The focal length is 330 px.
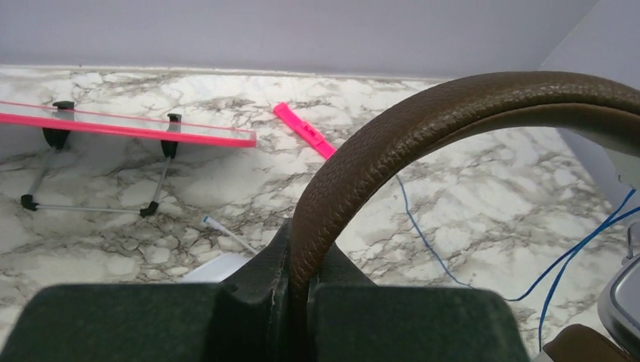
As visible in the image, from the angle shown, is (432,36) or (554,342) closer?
(554,342)

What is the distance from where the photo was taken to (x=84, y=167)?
0.455 meters

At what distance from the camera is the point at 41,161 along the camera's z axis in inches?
17.63

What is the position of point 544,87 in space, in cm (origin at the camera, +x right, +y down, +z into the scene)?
(5.3, -2.3, 7.7)

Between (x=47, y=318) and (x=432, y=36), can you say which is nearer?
(x=47, y=318)

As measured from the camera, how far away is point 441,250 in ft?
1.656

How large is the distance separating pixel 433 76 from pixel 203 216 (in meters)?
0.594

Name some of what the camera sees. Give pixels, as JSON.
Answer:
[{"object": "band", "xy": [422, 129]}]

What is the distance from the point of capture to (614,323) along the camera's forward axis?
5.52 inches

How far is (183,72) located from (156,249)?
34.3 centimetres

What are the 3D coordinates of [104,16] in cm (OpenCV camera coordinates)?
(-34.1, -26.2, 50.3)

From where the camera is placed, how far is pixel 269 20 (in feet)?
1.840

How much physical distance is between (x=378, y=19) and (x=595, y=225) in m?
0.557

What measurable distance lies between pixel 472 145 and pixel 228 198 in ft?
1.574

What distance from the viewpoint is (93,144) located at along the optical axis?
0.477 meters

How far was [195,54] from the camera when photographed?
590 millimetres

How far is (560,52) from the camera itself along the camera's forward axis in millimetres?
753

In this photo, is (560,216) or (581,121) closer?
(581,121)
